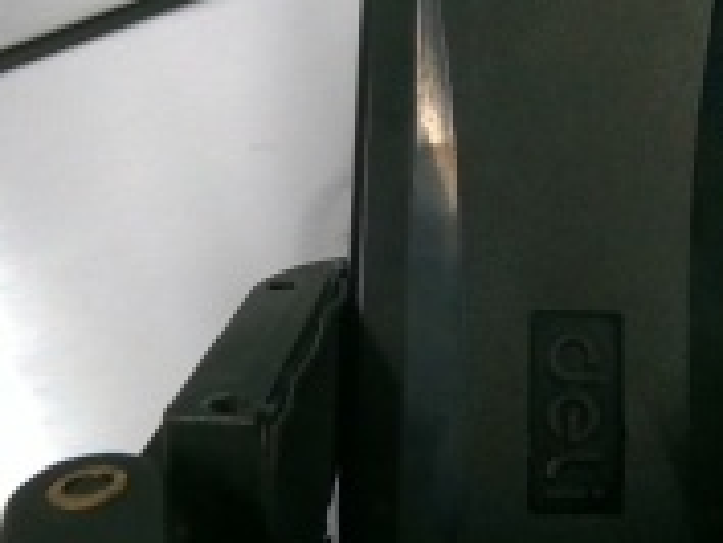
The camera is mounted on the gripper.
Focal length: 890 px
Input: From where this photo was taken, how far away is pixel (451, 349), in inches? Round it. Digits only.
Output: 3
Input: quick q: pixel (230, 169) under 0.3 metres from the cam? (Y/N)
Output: Y
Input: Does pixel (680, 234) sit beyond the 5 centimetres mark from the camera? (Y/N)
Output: Y
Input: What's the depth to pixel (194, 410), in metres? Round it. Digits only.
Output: 0.07
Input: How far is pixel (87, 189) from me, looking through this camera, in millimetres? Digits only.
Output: 128
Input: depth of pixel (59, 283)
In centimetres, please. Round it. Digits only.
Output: 13
